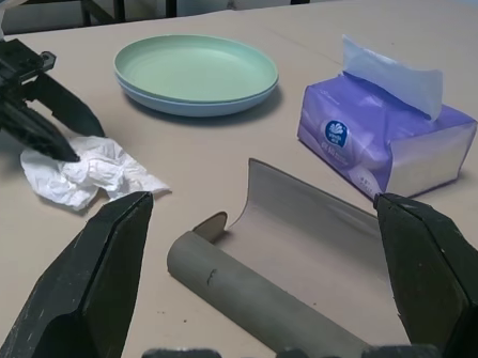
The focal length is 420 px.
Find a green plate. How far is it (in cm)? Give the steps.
Location: (179, 68)
Edges: (114, 65), (277, 72)
Apparent span = √((277 - 114)² + (72 - 65)²) = 163 px
Actual span ≈ 18.7 cm
Depth = focal length × actual span / apparent span = 420 × 18.7 / 163 = 48.2 cm
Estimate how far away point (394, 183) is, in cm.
33.1
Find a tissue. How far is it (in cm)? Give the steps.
Location: (376, 120)
Edges: (330, 79), (458, 173)
Apparent span = √((458 - 330)² + (173 - 79)²) = 159 px
Actual span ≈ 13.9 cm
Depth = focal length × actual span / apparent span = 420 × 13.9 / 159 = 36.7 cm
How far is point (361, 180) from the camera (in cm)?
34.5
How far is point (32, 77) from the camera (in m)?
0.350
